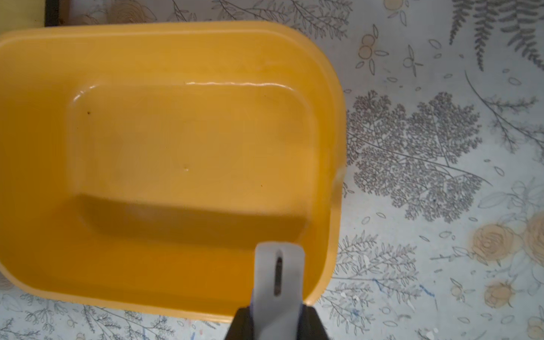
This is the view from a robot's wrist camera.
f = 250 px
distance from the usb flash drive at 277,282 to the storage box at 18,155 is roughly 0.218 metres
The surface at 433,113 lies at roughly 0.186 metres from the camera.
The distance from the camera to the storage box at 18,155 is 0.186 metres.
The extra depth of the surface at 224,163 over the usb flash drive at 277,282 is 0.125 metres.
From the lens, the surface at 151,127 is about 0.219 metres away.
In this image, the depth of the surface at 202,37 is roughly 0.146 metres.
